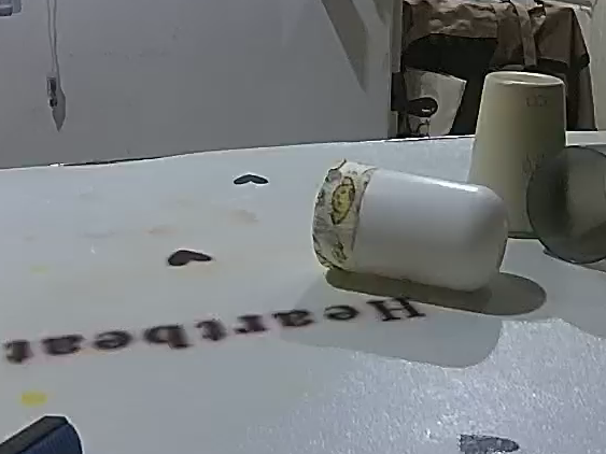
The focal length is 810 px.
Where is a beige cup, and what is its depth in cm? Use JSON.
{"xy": [517, 126], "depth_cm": 51.7}
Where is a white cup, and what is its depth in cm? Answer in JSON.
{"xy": [414, 228], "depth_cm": 42.5}
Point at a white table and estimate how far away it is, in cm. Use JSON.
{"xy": [242, 422], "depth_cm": 32.1}
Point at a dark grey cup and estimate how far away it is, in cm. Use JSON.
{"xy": [603, 201], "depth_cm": 48.4}
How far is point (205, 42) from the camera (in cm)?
124.9
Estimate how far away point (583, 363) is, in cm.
37.0
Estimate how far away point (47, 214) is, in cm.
55.7
